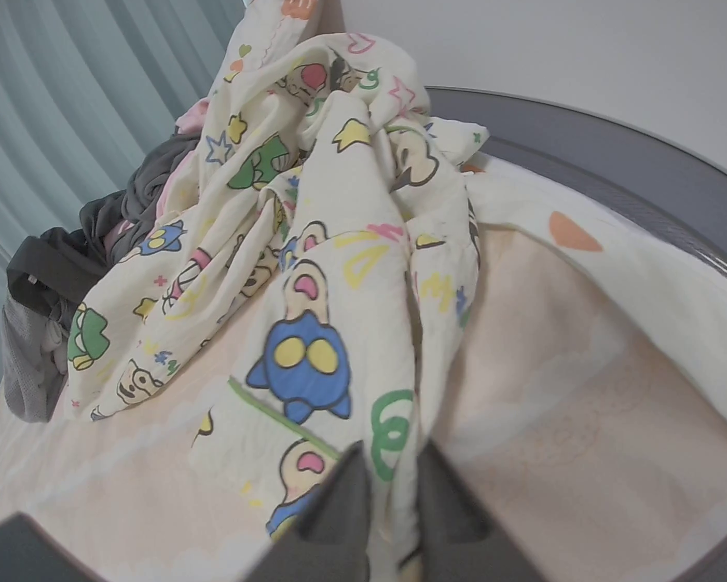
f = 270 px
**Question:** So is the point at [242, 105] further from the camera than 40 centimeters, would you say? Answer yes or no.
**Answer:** no

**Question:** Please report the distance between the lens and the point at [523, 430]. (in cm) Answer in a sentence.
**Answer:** The point at [523, 430] is at a depth of 6.7 centimeters.

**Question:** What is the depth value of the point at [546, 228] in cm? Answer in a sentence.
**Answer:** From the look of it, the point at [546, 228] is 9.4 centimeters from the camera.

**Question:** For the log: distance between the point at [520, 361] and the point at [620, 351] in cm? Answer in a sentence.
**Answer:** From the point at [520, 361] to the point at [620, 351] it is 3.8 centimeters.

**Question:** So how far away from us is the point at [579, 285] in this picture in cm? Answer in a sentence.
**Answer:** From the look of it, the point at [579, 285] is 8.5 centimeters from the camera.

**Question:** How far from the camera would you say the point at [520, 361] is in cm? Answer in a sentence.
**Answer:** The camera is separated from the point at [520, 361] by 8.1 centimeters.

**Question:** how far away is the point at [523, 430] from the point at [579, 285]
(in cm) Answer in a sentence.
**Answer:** Going straight from the point at [579, 285] to the point at [523, 430] covers 6.0 centimeters.

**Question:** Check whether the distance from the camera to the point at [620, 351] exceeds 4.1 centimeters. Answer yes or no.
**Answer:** yes

